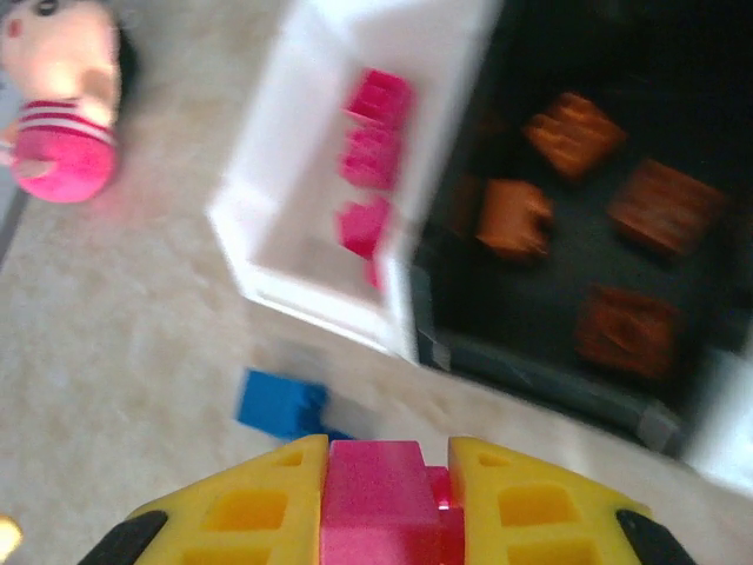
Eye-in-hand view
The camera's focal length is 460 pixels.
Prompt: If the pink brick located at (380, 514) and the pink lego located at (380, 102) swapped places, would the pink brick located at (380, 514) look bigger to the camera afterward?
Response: No.

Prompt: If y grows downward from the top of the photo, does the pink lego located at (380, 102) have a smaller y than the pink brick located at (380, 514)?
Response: Yes.

